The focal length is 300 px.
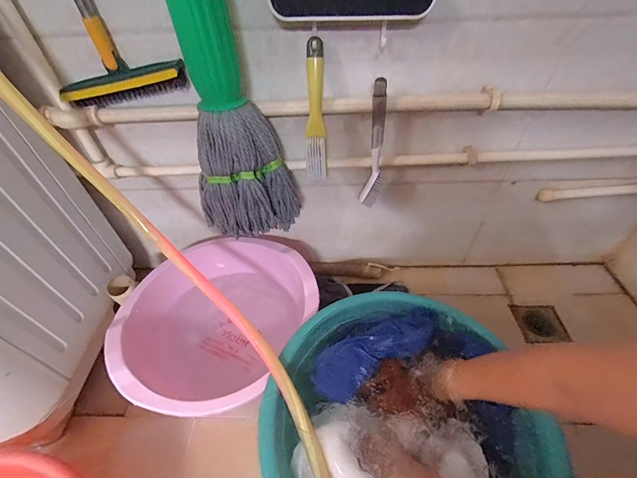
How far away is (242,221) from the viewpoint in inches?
23.20

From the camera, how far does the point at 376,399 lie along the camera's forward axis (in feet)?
1.538

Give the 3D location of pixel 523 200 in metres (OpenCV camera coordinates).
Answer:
(0.486, -0.090, 0.722)

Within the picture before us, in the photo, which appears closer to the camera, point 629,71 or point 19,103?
point 19,103

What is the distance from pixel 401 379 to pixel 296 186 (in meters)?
0.440

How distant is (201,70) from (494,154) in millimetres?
553

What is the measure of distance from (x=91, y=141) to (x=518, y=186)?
35.47 inches

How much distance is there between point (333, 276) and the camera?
849 millimetres

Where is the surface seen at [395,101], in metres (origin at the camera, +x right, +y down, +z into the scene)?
(0.137, -0.244, 0.539)

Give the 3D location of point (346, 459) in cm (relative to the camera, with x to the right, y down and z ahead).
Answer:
(3.8, 30.1, 41.5)

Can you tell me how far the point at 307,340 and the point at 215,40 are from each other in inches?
18.79

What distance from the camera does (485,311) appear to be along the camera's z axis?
2.598 feet

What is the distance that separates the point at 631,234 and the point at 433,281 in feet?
1.635

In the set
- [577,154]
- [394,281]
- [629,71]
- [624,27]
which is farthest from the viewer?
[394,281]

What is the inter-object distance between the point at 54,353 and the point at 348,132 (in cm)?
66.4

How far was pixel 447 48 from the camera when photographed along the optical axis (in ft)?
1.610

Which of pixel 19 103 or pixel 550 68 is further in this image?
pixel 550 68

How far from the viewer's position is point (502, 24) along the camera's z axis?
0.474m

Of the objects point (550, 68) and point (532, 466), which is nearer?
point (532, 466)

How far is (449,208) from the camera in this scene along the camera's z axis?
0.747m

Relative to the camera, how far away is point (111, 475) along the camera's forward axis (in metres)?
0.553

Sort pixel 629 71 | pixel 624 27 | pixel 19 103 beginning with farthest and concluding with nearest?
pixel 629 71, pixel 624 27, pixel 19 103

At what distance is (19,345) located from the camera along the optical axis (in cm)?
47.1
